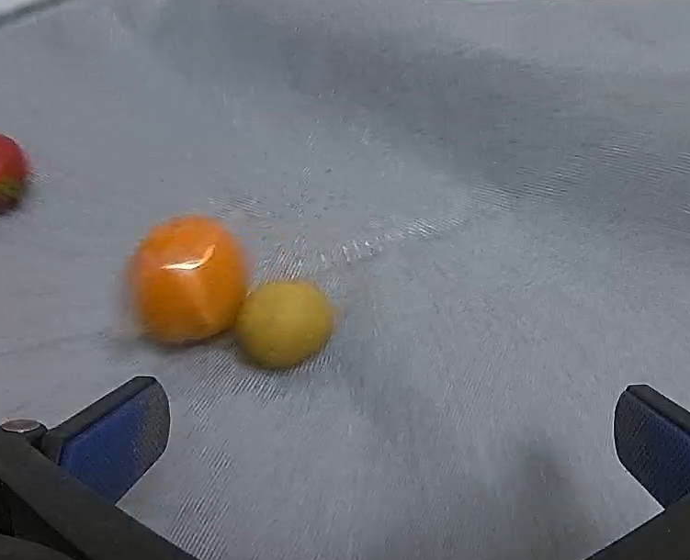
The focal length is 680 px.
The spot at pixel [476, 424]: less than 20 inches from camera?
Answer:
Yes
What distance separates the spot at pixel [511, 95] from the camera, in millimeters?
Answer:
Roughly 247 millimeters from the viewpoint.
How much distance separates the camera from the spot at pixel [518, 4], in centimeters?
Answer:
36.2 centimeters or so.
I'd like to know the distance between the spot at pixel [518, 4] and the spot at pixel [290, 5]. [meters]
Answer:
About 0.145 meters.
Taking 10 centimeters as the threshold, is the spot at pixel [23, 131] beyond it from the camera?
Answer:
Yes
